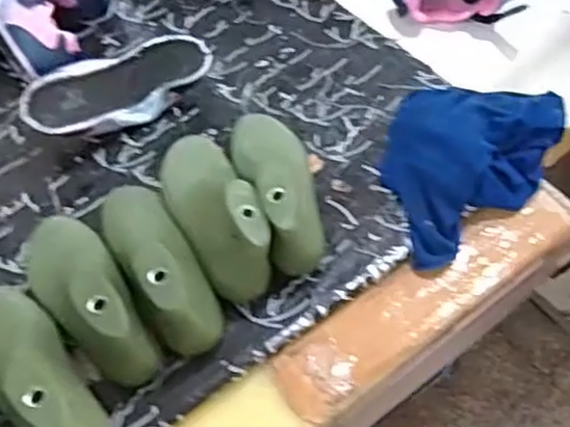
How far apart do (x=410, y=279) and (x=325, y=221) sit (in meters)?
0.107

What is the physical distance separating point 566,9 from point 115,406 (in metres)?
0.723

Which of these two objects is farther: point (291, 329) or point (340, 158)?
point (340, 158)

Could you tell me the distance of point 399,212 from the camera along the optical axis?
0.708m

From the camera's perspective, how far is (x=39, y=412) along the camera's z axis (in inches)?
22.68

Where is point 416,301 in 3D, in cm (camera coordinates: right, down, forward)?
(12.9, 8.6, 66.5)

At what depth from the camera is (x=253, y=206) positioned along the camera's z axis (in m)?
0.655

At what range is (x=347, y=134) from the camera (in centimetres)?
79.0

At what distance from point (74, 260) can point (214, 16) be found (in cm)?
44.1

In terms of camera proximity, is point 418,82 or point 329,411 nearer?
point 329,411

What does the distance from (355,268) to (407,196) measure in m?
0.094

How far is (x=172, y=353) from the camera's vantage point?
66.2 cm

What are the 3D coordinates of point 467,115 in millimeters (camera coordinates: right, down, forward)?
(193, -104, 713)

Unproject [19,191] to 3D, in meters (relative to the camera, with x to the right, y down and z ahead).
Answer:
(-0.277, -0.025, 0.834)

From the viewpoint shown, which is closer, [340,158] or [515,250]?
[515,250]

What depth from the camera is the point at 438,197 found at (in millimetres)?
688

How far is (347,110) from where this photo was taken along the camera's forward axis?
816mm

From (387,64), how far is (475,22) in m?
0.153

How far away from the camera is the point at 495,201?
701 millimetres

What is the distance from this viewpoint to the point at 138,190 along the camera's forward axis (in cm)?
75.9

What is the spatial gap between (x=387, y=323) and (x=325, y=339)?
60 millimetres
